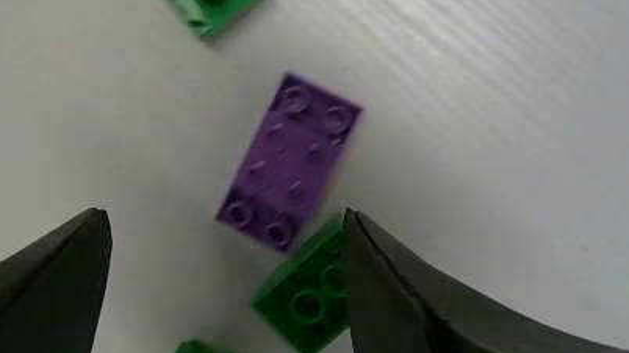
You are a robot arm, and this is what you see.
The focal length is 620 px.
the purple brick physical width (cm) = 3.1
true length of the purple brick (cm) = 6.1
